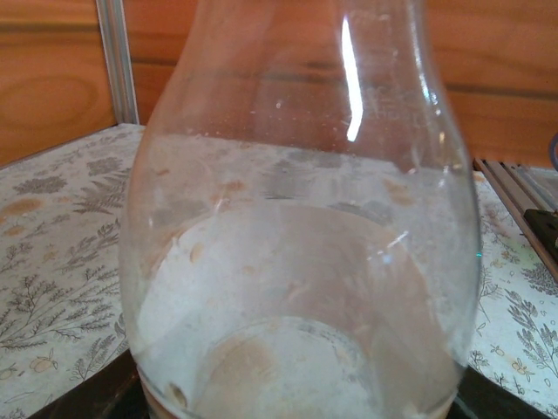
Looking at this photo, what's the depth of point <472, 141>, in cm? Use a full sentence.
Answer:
The range from the camera to point <472, 141> is 61.6 cm.
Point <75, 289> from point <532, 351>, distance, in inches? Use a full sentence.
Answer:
In the real scene, point <75, 289> and point <532, 351> are separated by 14.5 in, point to point.
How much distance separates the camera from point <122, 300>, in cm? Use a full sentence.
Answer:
In this image, the depth of point <122, 300> is roughly 27.8 cm.
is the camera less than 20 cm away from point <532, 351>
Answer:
no
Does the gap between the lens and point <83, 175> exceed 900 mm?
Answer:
no
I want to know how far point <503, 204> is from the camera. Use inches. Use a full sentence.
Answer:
From where the picture was taken, point <503, 204> is about 18.7 in away.
